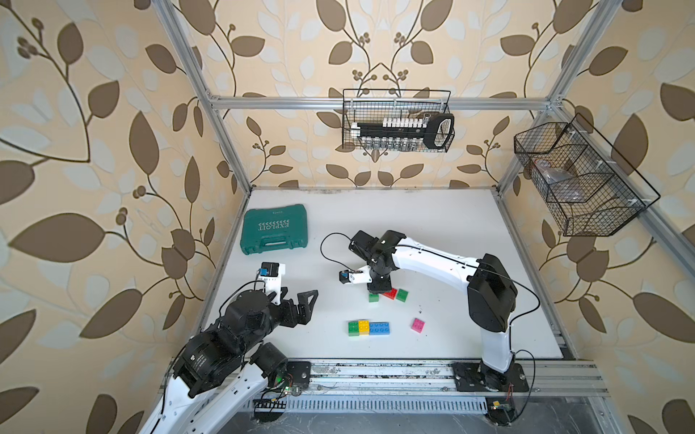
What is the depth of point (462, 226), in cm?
109.0
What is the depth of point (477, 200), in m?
1.184
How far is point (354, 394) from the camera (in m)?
0.729
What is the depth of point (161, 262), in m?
0.744
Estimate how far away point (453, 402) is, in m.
0.719
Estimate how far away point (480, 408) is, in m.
0.712
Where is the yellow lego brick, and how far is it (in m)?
(364, 325), 0.813 m
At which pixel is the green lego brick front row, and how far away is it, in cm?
(353, 327), 81.3 cm
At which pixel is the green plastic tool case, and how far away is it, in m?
(286, 227), 1.034 m
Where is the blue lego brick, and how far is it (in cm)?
(374, 328), 82.7 cm
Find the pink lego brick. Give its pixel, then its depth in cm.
(417, 325), 83.2 cm
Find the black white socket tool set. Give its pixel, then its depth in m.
(434, 131), 0.848 m
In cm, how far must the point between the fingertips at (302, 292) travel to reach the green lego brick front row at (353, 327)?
23.2
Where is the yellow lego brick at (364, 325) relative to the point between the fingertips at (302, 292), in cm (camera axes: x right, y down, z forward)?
16.3, 13.8, 12.8
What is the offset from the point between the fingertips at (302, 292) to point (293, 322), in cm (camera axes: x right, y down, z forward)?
0.4, 3.5, -10.6
